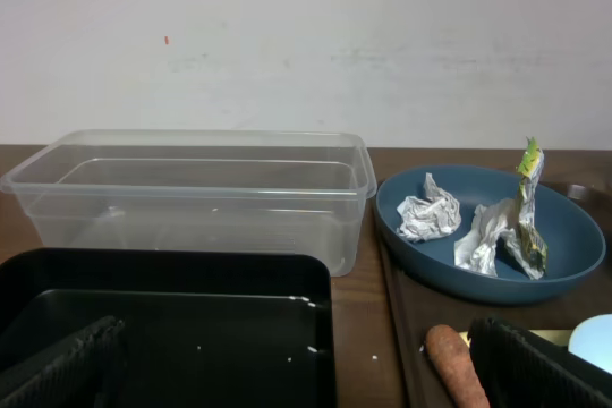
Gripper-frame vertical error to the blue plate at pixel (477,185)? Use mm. The gripper's vertical error to the blue plate at pixel (477,185), expressed in its own frame, is 98 millimeters down.
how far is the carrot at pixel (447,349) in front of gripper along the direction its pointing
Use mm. Still 110 millimeters.
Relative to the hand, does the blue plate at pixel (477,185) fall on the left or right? Right, judging by the image.
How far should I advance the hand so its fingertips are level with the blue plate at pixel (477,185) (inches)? 13.0 inches ahead.
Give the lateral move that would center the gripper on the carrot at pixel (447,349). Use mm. For the carrot at pixel (447,349): 103 millimeters to the right.
